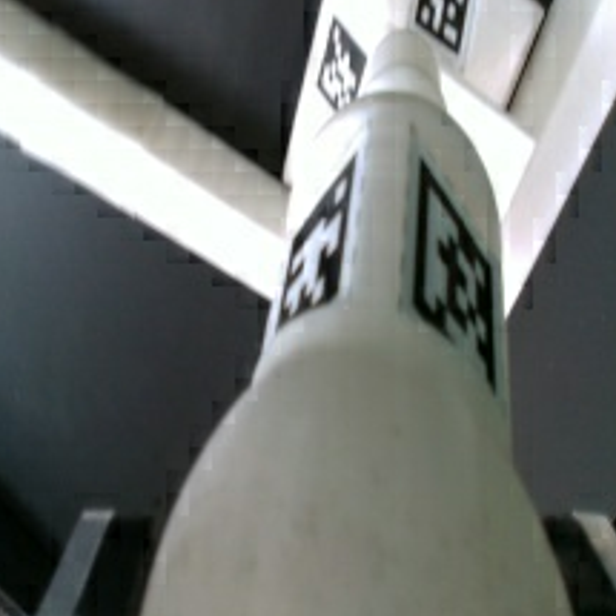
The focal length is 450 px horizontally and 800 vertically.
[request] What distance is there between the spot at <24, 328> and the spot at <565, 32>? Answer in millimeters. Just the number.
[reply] 296
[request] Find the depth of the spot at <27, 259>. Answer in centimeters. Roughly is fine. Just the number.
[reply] 25
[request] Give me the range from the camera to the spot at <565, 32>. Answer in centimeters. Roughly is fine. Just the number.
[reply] 18
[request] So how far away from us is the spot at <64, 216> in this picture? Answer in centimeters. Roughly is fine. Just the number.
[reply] 24
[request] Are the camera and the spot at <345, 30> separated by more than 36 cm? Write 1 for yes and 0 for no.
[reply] 0
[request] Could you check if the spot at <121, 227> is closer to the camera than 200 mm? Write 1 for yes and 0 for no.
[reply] 0
